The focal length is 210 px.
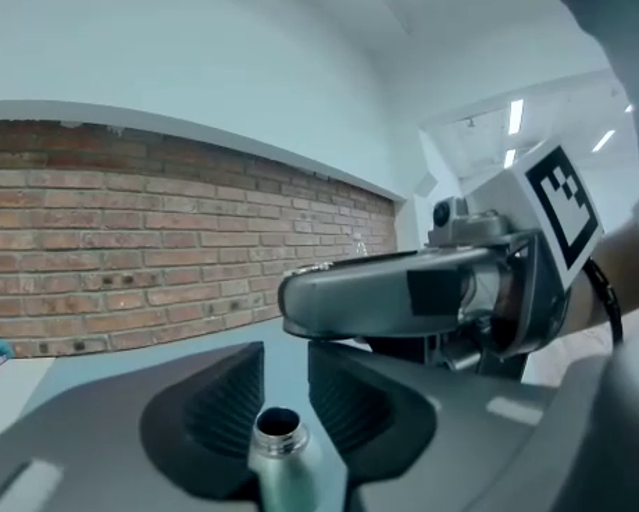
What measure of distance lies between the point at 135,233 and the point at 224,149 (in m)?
0.42

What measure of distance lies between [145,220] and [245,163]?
0.42 m

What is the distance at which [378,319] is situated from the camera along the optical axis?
0.261ft

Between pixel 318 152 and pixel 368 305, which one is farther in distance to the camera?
pixel 318 152

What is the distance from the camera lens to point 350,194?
1.25 metres

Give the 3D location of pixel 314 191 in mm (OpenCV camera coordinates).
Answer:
(-20, -320, 1001)

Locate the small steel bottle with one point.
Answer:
(285, 480)

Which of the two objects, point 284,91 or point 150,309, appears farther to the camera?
point 284,91

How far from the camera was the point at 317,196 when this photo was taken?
3.326 feet

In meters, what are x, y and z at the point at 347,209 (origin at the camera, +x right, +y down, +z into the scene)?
(0.170, -0.272, 1.210)

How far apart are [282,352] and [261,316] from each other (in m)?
0.26

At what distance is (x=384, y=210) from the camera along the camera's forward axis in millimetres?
1585

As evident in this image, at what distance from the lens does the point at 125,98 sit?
30.6 cm

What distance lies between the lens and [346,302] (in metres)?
0.08

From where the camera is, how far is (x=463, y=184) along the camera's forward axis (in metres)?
5.16

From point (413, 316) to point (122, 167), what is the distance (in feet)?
2.37

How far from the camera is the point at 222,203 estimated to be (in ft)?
2.12

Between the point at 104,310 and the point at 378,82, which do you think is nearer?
the point at 104,310

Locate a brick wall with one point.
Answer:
(54, 252)
